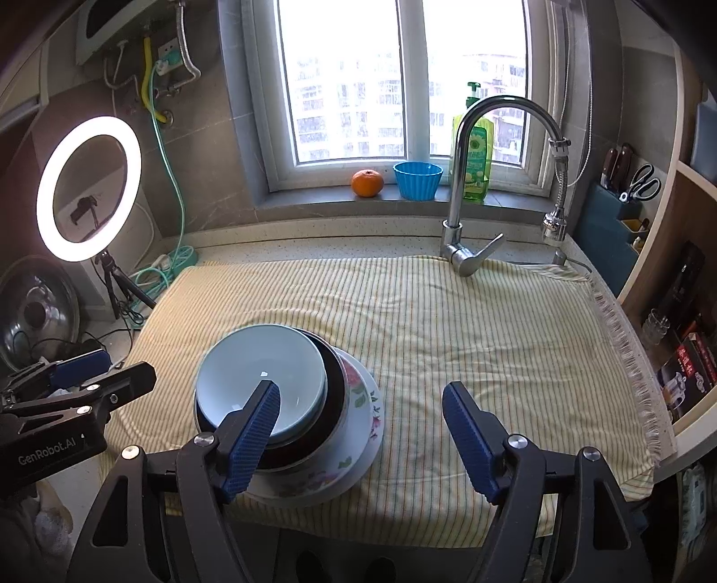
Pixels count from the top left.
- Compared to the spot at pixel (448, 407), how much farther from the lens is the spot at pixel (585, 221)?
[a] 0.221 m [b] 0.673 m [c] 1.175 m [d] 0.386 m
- d
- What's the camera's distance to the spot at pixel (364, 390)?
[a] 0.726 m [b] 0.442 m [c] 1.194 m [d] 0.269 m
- d
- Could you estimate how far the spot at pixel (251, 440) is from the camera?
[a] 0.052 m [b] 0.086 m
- b
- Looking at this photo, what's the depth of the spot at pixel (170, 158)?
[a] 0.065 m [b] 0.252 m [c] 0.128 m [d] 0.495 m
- d
